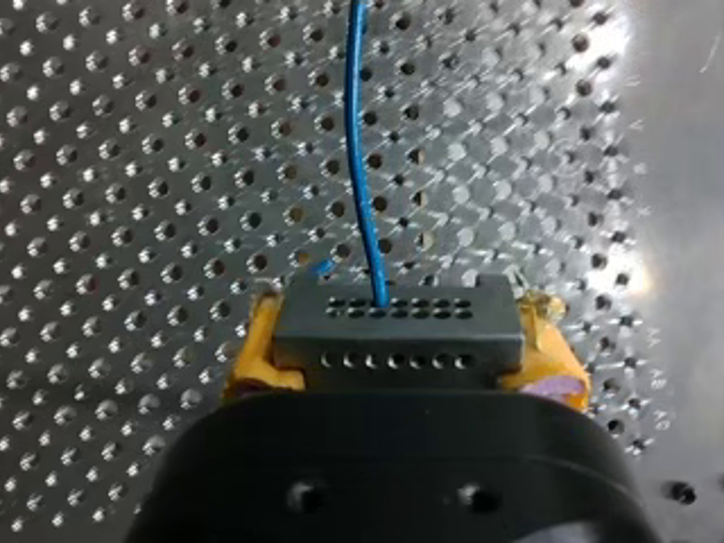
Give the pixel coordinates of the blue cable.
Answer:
(358, 170)

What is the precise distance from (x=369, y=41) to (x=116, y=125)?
128mm

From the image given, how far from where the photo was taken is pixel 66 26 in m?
0.34

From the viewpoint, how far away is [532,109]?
0.33m

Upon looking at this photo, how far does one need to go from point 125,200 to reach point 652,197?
256 millimetres

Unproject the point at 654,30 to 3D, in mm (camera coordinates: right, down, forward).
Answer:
(140, -115, 322)

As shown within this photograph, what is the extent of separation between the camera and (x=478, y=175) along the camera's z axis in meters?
0.33

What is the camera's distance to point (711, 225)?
0.33 m

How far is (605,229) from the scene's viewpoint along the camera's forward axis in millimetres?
328

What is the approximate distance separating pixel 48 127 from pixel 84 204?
0.132ft

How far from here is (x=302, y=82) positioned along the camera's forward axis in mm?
332

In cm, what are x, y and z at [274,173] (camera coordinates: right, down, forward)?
(-4.2, -4.8, 33.6)

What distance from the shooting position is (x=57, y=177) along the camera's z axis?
0.34 metres

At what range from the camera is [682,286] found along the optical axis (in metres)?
0.33

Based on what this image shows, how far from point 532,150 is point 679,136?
0.07 m

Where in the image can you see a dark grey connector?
[394,329]
